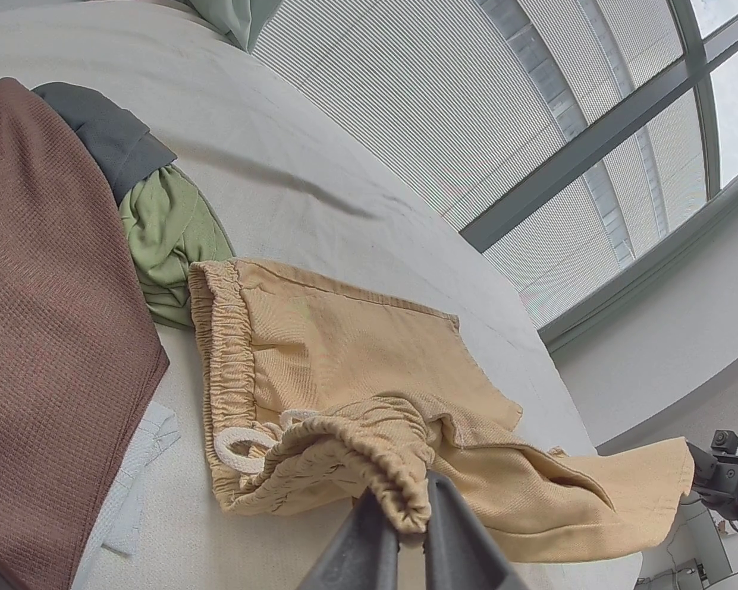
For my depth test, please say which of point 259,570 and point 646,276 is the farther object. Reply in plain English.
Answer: Point 646,276 lies farther out.
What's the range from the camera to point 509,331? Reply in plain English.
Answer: 0.899 meters.
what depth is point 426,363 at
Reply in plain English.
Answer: Roughly 0.396 meters.
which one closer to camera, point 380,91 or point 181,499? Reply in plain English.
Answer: Should be point 181,499.
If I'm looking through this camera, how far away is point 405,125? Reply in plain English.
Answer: About 1.112 meters.
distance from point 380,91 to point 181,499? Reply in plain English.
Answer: Straight line: 1.229 meters.
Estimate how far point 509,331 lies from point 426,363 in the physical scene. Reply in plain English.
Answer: It's about 0.622 meters.
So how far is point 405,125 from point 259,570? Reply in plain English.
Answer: 1.292 meters
